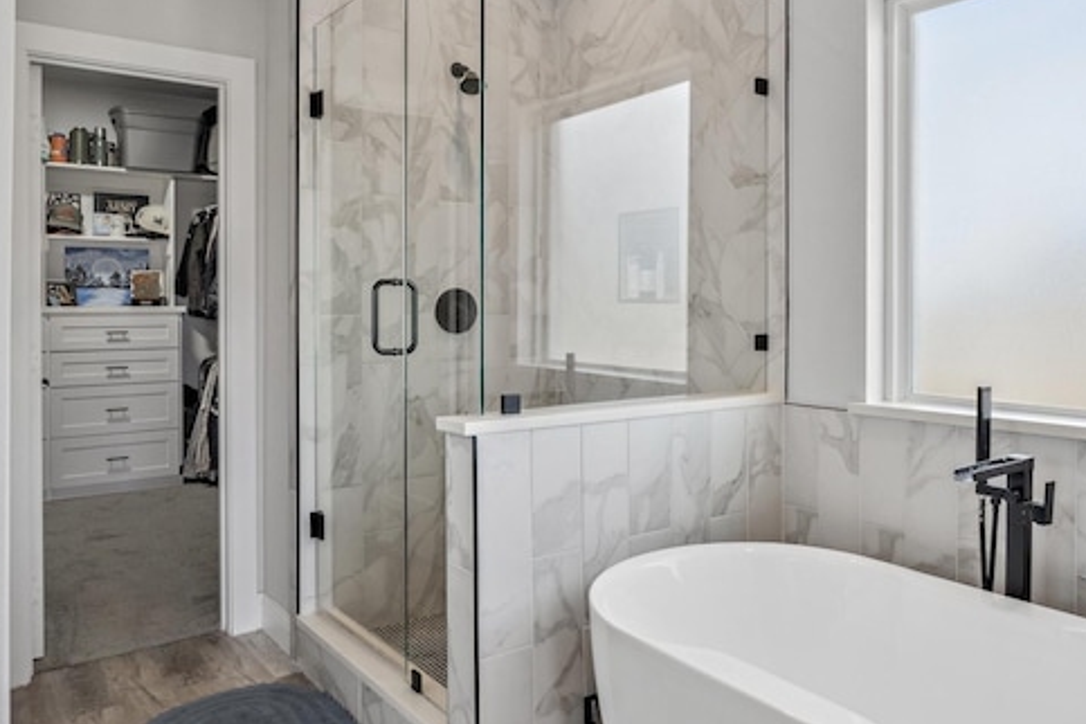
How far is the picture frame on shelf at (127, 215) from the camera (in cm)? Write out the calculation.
Opposite edges: (93, 202), (149, 202)
Actual span ≈ 34.8 cm
Apparent span = 149 - 93 = 56 px
Focal length ≈ 900 px
Depth = focal length × actual span / apparent span = 900 × 34.8 / 56 = 559.3 cm
